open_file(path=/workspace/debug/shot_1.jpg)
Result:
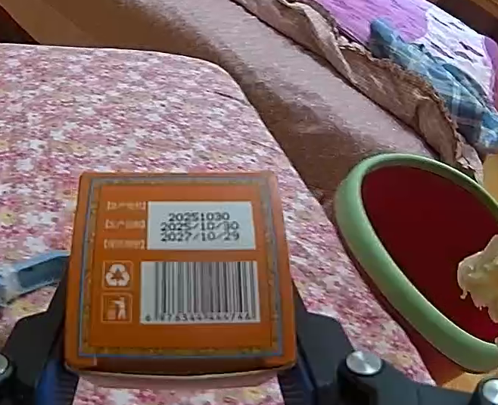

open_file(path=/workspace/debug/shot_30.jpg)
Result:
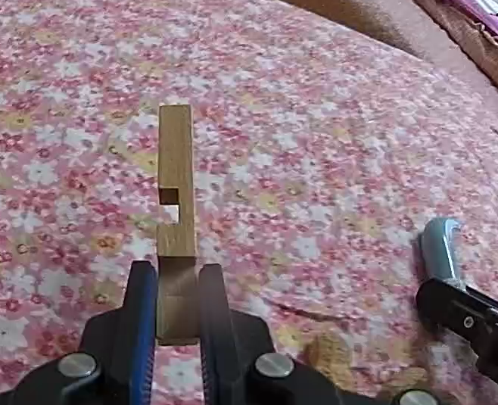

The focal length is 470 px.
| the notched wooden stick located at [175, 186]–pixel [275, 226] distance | 88 mm |
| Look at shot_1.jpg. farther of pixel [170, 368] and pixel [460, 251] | pixel [460, 251] |
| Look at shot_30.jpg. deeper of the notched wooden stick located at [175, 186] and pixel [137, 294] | the notched wooden stick located at [175, 186] |
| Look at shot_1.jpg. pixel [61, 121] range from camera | 345 mm |
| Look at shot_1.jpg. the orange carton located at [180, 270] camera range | 91 mm |
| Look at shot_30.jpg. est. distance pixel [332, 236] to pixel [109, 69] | 141 mm |
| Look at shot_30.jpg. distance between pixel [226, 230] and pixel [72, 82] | 102 mm |
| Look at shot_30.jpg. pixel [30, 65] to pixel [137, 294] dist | 155 mm |
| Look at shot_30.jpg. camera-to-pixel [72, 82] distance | 208 mm |
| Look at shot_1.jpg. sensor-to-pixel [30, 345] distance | 81 mm |
